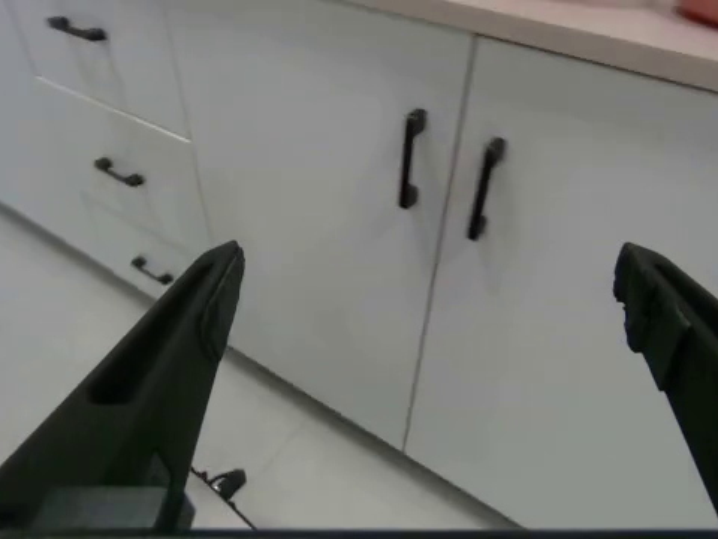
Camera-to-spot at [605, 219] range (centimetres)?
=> roughly 39.5 centimeters
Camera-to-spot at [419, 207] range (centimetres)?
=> roughly 51.0 centimeters
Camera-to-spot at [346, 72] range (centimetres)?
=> roughly 47.2 centimeters
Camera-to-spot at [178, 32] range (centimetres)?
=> roughly 58.3 centimeters
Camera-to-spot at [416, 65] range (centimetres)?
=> roughly 42.3 centimeters
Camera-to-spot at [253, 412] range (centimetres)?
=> roughly 97.9 centimeters
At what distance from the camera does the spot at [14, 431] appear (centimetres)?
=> roughly 96.3 centimeters
